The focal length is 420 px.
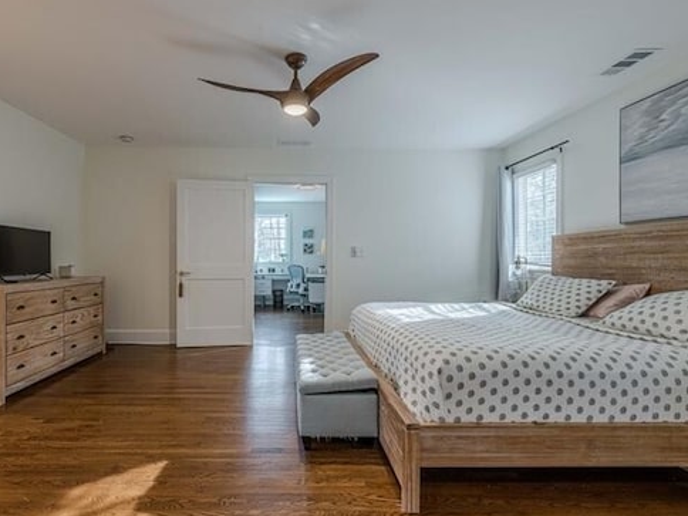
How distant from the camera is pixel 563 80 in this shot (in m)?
3.43

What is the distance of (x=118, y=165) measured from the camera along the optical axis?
5083 mm

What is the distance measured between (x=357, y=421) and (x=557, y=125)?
12.0ft

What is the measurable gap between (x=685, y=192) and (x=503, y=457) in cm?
228

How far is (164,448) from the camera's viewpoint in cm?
237

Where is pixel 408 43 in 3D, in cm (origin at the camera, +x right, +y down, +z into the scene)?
(40, -137, 273)

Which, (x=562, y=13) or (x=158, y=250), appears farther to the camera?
(x=158, y=250)

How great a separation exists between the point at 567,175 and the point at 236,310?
3.89 meters

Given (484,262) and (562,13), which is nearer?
(562,13)

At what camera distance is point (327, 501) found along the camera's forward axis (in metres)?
1.95

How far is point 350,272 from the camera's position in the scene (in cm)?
550

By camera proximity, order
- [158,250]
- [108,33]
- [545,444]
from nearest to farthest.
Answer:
1. [545,444]
2. [108,33]
3. [158,250]

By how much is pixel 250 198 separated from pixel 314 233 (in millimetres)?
4987

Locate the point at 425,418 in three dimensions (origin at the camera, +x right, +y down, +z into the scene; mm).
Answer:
(359, 723, 1953)

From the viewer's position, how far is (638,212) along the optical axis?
340cm

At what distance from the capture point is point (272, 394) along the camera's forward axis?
3.37 metres

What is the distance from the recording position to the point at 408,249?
559 cm

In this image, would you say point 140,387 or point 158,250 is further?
point 158,250

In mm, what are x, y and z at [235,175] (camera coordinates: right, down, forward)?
(-1406, -1057, 5282)

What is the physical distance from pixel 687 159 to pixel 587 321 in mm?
1233

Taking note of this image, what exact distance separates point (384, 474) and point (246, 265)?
11.4 feet

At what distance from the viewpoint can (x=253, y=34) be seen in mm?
2514

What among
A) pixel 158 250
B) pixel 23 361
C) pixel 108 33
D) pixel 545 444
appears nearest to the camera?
pixel 545 444
